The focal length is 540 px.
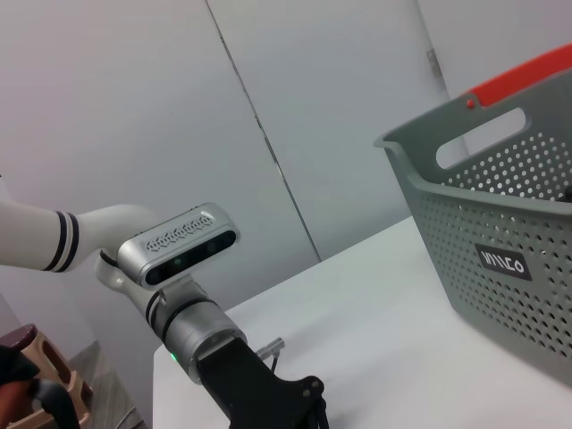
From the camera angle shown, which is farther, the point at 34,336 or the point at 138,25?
the point at 34,336

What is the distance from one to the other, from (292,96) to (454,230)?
1.756 ft

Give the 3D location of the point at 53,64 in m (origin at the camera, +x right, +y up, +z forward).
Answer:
(-0.371, 0.238, 0.852)

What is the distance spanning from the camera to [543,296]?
1.184 feet

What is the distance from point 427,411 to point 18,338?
84.37 inches

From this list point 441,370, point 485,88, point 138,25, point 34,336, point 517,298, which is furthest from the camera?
point 34,336

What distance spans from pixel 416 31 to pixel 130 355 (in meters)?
0.745

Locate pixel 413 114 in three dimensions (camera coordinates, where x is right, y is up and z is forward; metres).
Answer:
(0.212, 0.178, 0.945)

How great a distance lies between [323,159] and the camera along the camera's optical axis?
944mm

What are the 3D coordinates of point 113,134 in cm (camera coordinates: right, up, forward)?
(-29.1, 13.5, 88.8)

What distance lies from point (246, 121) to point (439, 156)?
0.343 m

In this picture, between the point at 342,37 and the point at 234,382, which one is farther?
the point at 342,37

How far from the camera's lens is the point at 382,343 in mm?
556

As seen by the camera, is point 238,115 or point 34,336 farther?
point 34,336

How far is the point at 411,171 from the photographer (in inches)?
18.46

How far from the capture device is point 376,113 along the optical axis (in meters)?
0.938

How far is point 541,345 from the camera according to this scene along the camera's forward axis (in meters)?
0.394

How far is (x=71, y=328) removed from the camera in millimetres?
3014

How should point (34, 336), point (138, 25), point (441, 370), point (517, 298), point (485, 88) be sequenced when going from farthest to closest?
1. point (34, 336)
2. point (138, 25)
3. point (485, 88)
4. point (441, 370)
5. point (517, 298)

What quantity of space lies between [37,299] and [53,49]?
2.427 m

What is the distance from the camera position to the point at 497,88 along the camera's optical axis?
1.887 feet

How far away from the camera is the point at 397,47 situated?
0.917 meters

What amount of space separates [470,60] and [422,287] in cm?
40.1
